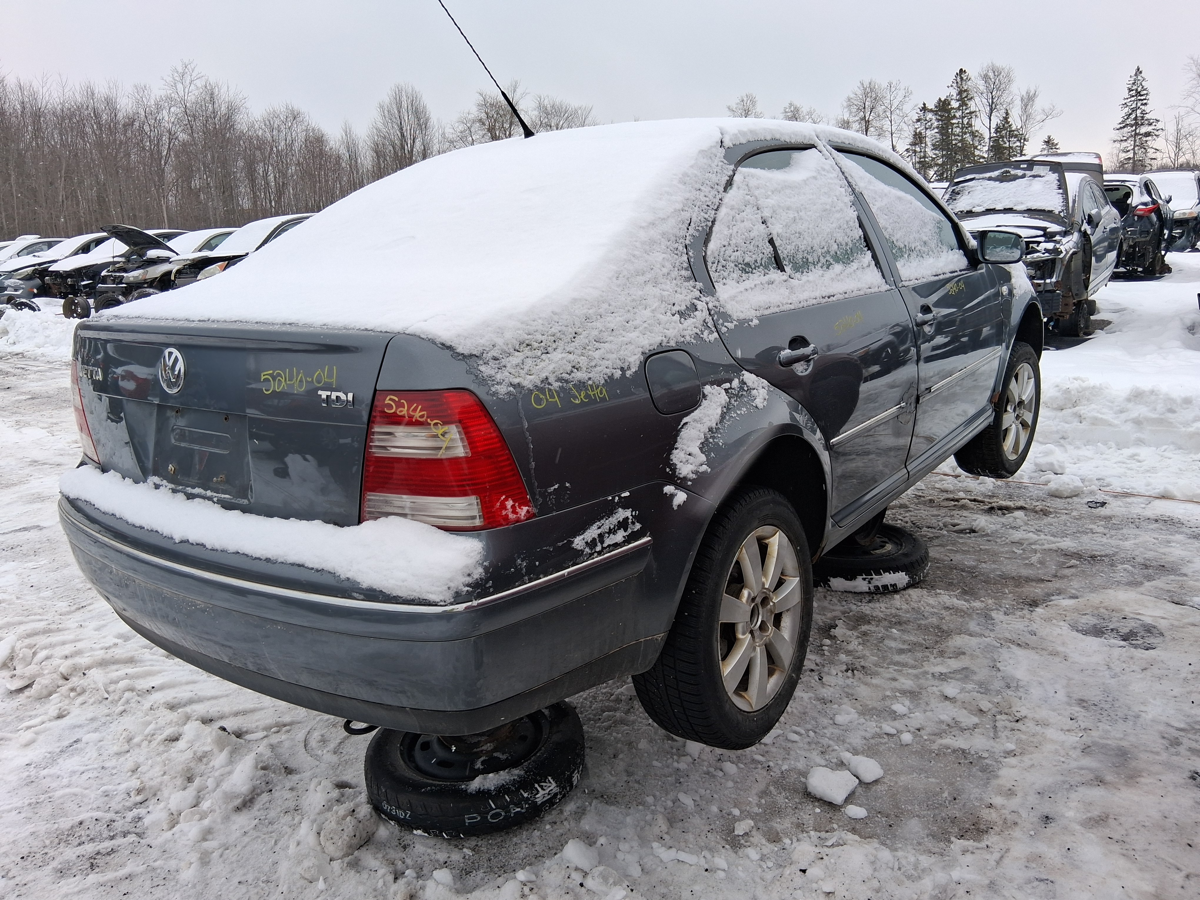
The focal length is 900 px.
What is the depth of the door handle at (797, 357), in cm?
205.1
